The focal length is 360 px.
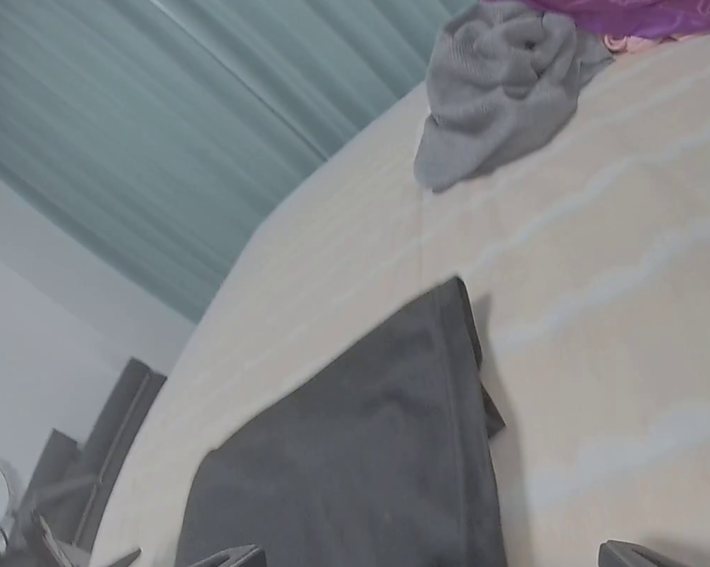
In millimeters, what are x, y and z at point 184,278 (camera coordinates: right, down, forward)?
(-1112, -64, 2365)

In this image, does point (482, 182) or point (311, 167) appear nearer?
point (482, 182)

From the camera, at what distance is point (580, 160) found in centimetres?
22.4

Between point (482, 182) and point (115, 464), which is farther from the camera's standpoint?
point (115, 464)

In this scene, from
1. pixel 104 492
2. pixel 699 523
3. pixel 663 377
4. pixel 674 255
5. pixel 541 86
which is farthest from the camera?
pixel 104 492

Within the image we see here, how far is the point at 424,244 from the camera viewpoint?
307 millimetres

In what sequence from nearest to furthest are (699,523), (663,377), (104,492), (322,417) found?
(699,523), (663,377), (322,417), (104,492)

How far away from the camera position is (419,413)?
0.16 m

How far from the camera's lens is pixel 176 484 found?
0.43 m

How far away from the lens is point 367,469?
0.16m

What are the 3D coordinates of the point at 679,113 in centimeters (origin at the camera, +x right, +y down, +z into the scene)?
(20.3, -12.7, 18.1)

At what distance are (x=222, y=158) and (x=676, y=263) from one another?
6.342 ft

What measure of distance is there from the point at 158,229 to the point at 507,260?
231.0 cm

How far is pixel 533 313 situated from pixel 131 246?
8.464 ft

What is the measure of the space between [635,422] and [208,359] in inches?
28.20

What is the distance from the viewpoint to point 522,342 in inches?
6.34

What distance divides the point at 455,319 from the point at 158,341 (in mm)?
2649

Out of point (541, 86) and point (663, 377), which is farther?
point (541, 86)

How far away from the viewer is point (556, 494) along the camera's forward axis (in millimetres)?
101

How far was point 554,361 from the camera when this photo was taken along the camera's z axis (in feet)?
0.46

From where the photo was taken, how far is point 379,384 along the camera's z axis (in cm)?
19.5

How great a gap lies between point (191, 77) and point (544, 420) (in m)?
1.91

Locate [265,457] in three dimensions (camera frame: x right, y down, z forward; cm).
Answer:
(-6.8, 12.0, 24.2)
